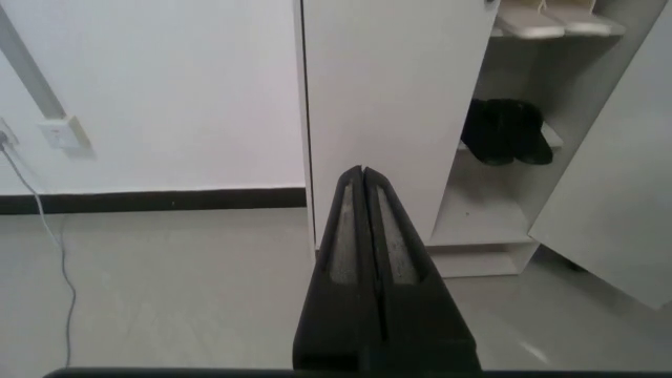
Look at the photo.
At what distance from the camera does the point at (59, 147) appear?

0.776 m

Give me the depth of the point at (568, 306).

0.754 m

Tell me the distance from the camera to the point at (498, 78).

0.742 m

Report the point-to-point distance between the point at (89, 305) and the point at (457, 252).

0.834 m

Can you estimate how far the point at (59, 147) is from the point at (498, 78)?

0.986 m

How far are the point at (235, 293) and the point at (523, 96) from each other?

0.768 m

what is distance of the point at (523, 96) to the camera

0.753 m

